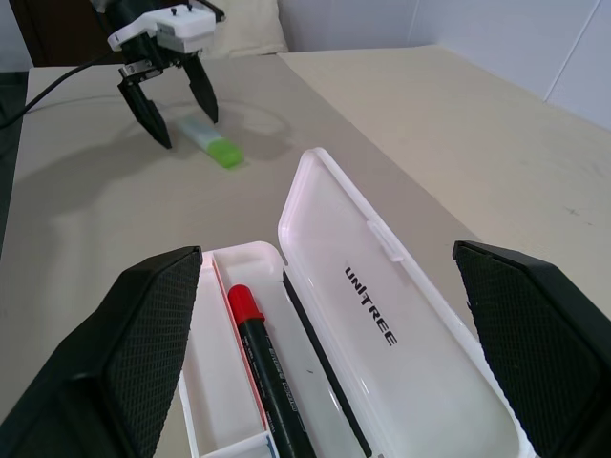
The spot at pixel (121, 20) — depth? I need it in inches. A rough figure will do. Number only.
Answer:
14
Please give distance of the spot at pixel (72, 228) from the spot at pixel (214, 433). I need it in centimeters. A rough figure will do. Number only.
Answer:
22
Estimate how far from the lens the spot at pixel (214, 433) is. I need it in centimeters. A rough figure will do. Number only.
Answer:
21
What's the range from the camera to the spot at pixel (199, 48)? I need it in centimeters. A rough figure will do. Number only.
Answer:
36
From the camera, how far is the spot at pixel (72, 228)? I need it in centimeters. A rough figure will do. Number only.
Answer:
32
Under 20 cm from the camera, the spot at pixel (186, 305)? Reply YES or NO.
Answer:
YES
